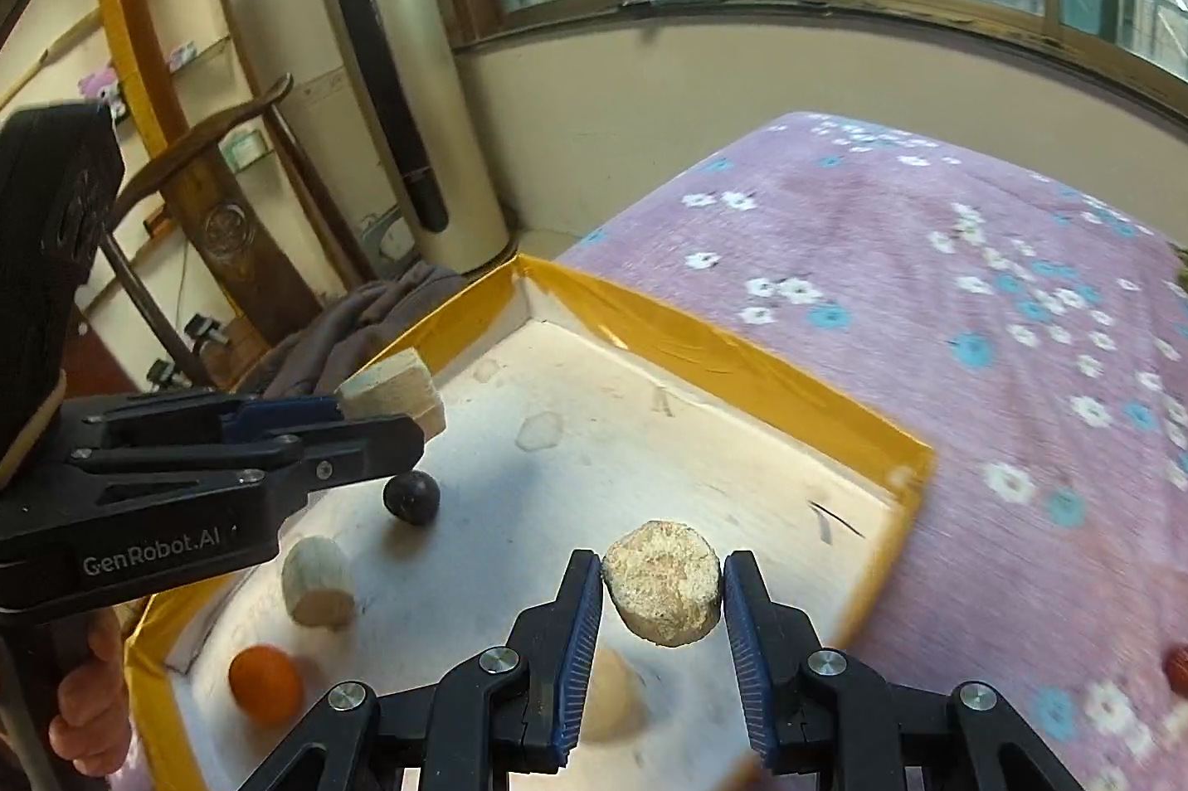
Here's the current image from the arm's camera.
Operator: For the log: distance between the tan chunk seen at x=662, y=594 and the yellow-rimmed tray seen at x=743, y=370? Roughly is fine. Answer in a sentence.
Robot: The estimated distance from the yellow-rimmed tray to the tan chunk is 12 centimeters.
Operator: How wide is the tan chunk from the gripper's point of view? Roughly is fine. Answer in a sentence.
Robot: The estimated width of the tan chunk is 3 centimeters.
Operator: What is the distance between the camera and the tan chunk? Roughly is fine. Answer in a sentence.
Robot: The camera sees the tan chunk at a depth of 12 centimeters.
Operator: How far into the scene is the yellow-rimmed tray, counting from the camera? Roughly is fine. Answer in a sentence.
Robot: From the viewpoint of this photo, the yellow-rimmed tray is 21 centimeters away.
